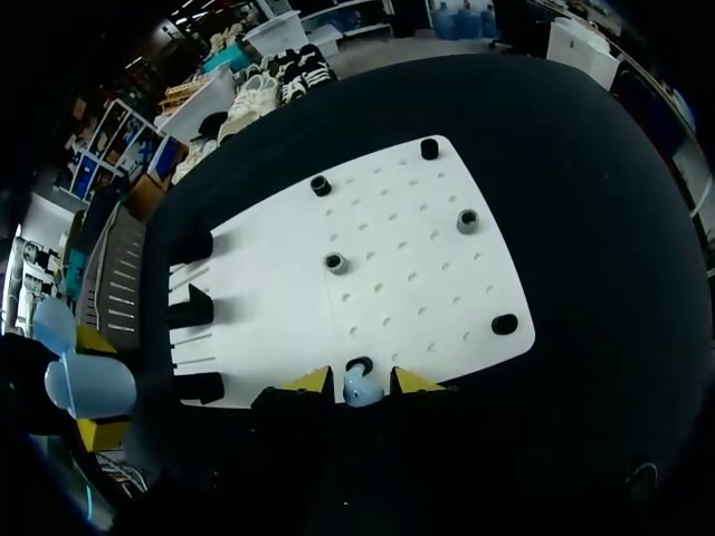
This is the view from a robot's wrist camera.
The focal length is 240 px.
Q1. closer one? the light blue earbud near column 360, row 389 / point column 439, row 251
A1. The light blue earbud near column 360, row 389

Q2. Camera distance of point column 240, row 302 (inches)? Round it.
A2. Roughly 6 inches

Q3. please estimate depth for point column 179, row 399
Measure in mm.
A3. Roughly 168 millimetres

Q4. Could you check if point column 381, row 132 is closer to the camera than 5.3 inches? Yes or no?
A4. No

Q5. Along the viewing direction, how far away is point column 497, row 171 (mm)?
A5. Roughly 136 millimetres

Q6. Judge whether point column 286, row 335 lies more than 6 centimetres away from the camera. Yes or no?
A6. Yes

